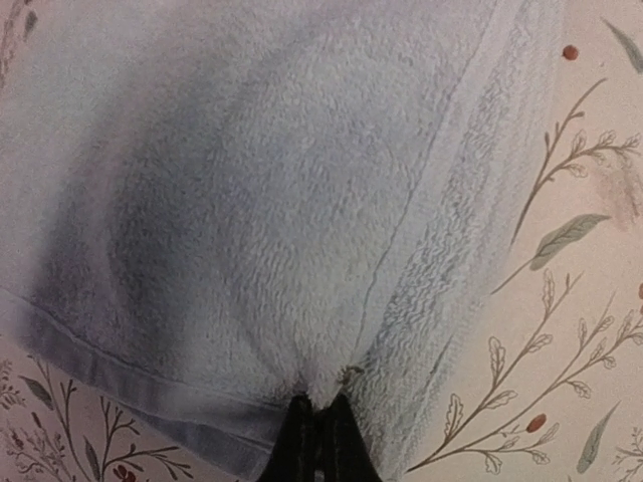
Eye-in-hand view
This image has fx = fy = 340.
Looking through the camera, the blue towel at (251,201) is about 10 cm away.
From where the picture was taken, pixel (75,150) is about 12 cm away.
Looking at pixel (295,192) and pixel (42,90), the camera sits closer to pixel (295,192).
The distance from the camera to pixel (90,128) is 11 cm.
Measured in 3D, the distance from pixel (557,257) to the blue towel at (251,201) is 10 cm.
The distance between the lens and pixel (312,241) is 10 cm.
In this image, the depth of pixel (557,257) is roughly 9 cm.
